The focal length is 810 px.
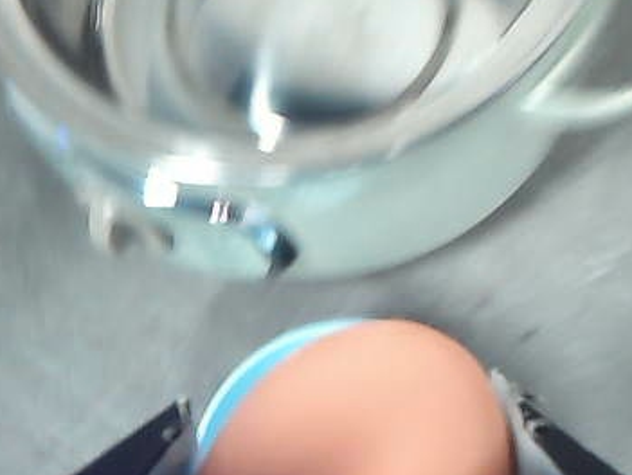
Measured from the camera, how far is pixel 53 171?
41.5cm

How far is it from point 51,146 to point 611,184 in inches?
9.61

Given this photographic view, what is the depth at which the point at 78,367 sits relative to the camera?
0.382 metres

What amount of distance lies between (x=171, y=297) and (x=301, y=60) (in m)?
0.128

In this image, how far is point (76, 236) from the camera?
1.322 ft

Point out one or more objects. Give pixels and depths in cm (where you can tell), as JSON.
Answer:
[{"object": "open steamer", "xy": [297, 49], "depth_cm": 38.9}, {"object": "plate", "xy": [249, 369]}]

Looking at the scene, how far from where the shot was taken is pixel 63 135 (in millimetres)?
273

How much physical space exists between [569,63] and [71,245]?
25.2cm

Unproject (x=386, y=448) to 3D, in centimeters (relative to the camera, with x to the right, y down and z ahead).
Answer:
(0.9, 2.8, 10.5)

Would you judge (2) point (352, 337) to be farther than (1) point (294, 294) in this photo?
No

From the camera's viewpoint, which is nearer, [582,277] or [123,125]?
[123,125]

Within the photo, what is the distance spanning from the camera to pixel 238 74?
0.390 metres

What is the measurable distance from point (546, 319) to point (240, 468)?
274mm

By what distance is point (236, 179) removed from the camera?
0.253 metres

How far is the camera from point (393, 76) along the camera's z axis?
37.8cm

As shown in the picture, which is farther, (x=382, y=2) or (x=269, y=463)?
(x=382, y=2)

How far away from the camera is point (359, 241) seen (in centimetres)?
30.2

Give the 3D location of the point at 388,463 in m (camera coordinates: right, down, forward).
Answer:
(0.009, 0.029, 0.104)
